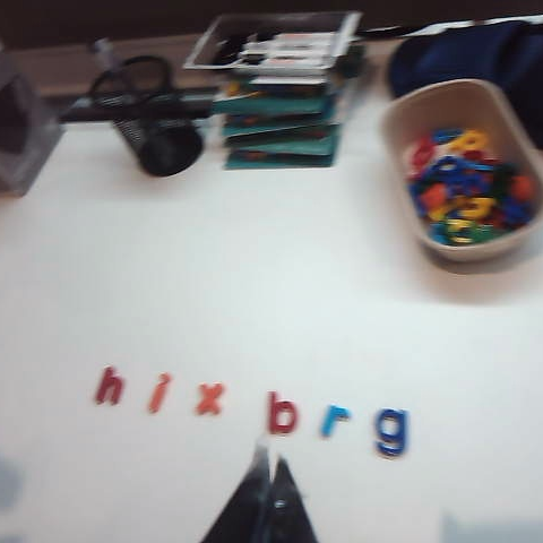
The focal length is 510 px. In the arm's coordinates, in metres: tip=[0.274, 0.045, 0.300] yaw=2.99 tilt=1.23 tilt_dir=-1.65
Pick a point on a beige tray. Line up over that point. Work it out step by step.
Beige tray: pixel (527, 232)
Where the gripper would land: below the picture
Gap right in the picture ≈ 0.117 m
Gap up in the picture ≈ 0.236 m
Picture right, in the arm's axes = (cos(yaw), sin(yaw)) = (cos(2.99), sin(2.99)) = (-0.989, 0.151)
Picture up, in the arm's axes = (-sin(yaw), cos(yaw)) = (-0.151, -0.989)
Move = gap right × picture right + gap up × picture up = 0.117 × (-0.989, 0.151) + 0.236 × (-0.151, -0.989) = (-0.151, -0.216) m
Target = tip + move = (0.274, 0.045) + (-0.151, -0.216) = (0.123, -0.171) m
Length of the move = √((-0.151)² + (-0.216)²) = 0.264 m
Already lined up (within 0.02 m)? 0.264 ≥ 0.02, so no
